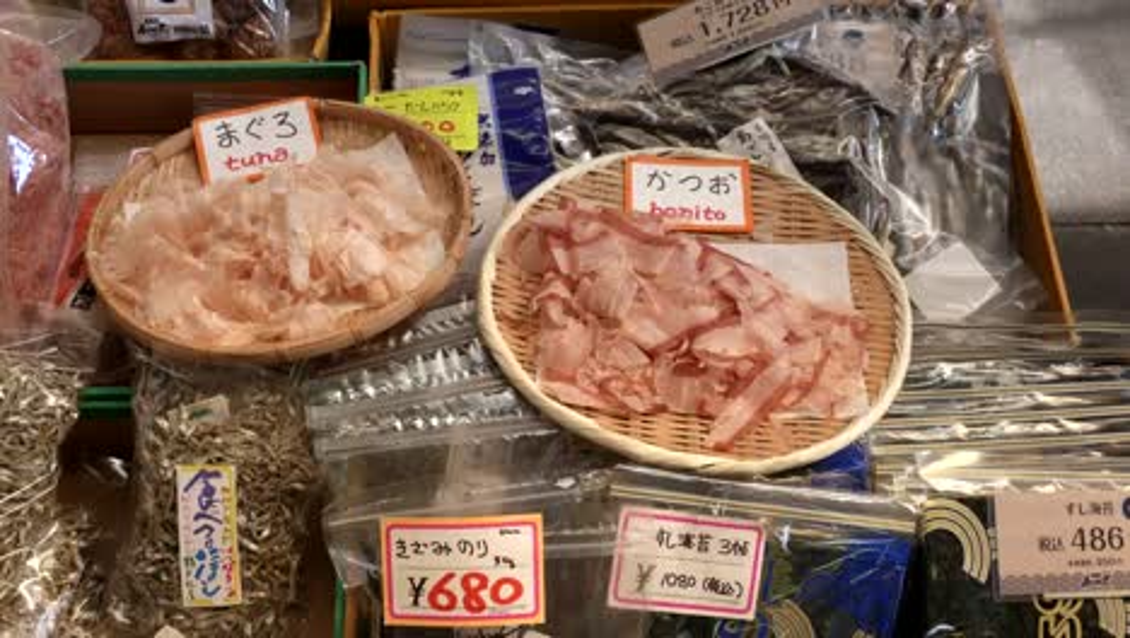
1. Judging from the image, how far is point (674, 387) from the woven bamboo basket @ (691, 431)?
Estimated: 29 millimeters.
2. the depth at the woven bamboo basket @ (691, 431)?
1003 millimeters from the camera.
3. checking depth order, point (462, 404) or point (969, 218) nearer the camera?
Point (462, 404), I think.
